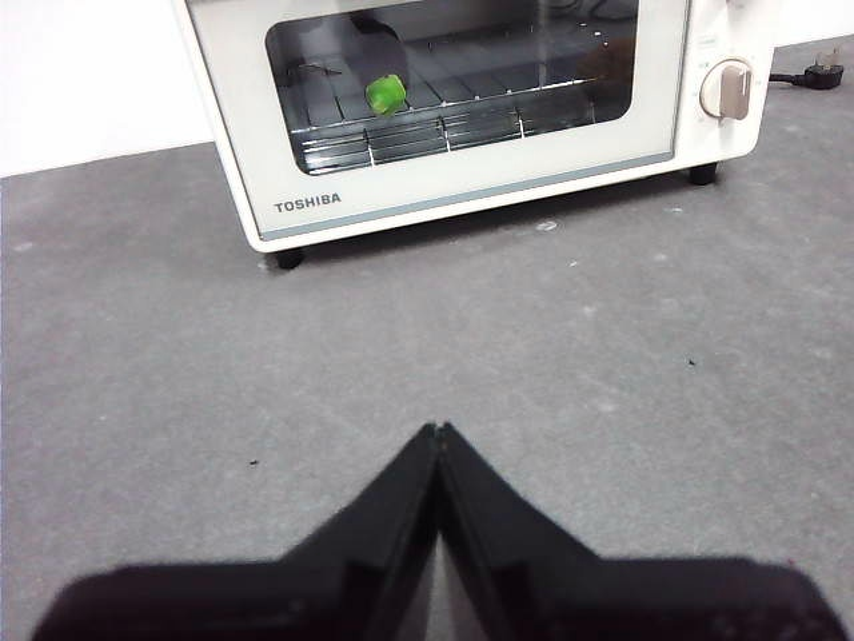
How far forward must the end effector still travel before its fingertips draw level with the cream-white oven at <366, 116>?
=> 28.9 cm
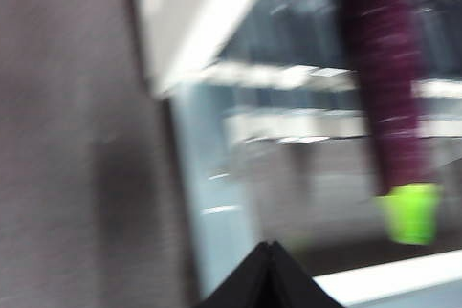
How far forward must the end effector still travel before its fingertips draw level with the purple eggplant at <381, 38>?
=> 15.2 cm
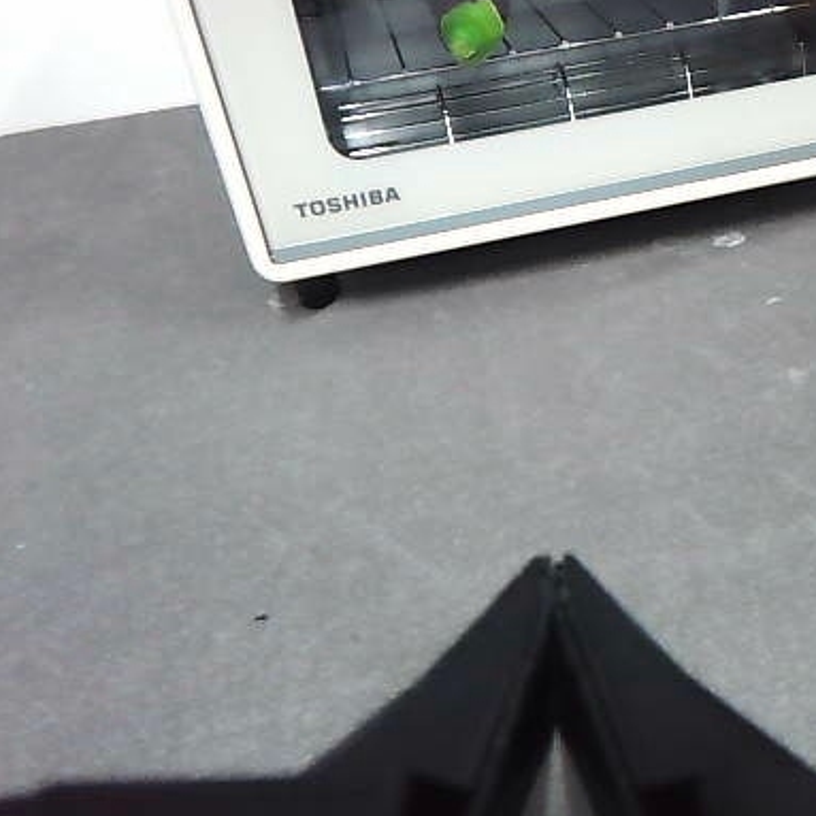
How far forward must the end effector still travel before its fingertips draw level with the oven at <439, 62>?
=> 28.8 cm
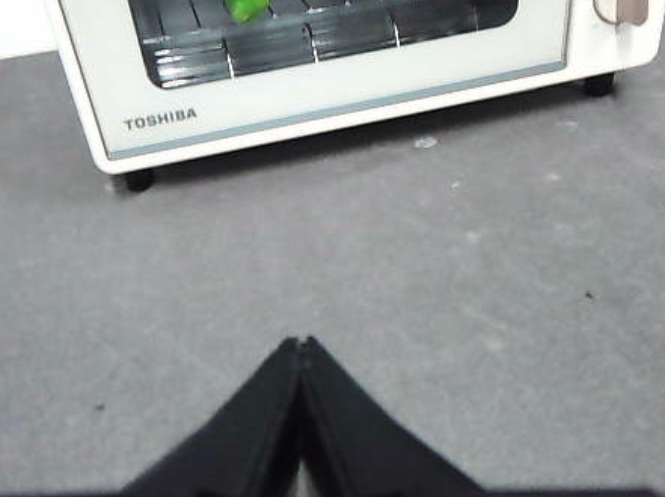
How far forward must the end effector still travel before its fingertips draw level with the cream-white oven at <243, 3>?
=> 29.4 cm
